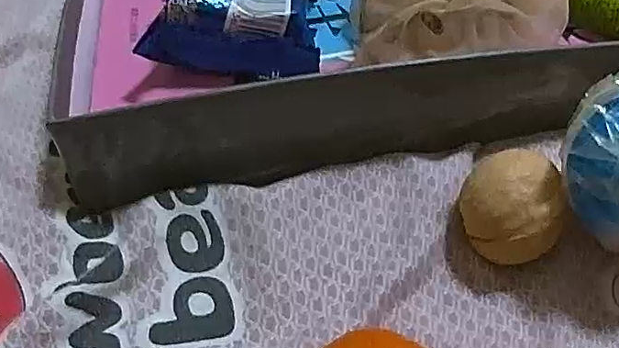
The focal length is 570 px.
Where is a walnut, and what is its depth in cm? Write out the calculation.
Pixel: (510, 206)
Endpoints: (499, 150), (525, 263)
Span in the image = sqrt((525 - 499)^2 + (263 - 150)^2) = 116 px
Real span ≈ 3.3 cm
Distance from the camera = focal length * real span / span in the image = 570 * 3.3 / 116 = 16.2 cm
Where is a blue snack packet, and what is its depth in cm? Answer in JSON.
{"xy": [233, 18], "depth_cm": 18.2}
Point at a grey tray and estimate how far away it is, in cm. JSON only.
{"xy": [270, 124], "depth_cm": 15.7}
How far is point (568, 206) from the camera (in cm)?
15.3
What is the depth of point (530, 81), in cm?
17.5
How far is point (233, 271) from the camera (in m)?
0.152
